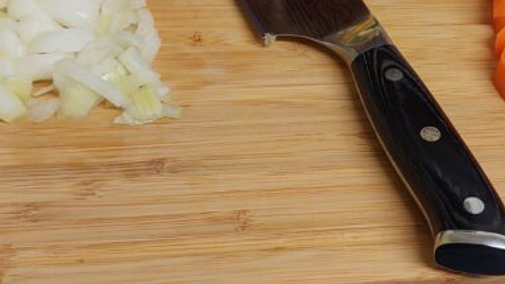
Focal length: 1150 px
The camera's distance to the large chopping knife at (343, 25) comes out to 0.533 m.
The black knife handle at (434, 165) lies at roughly 0.450 m from the camera.
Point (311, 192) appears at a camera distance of 0.471 m.
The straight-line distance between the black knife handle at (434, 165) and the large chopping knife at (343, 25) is 0.107 m.
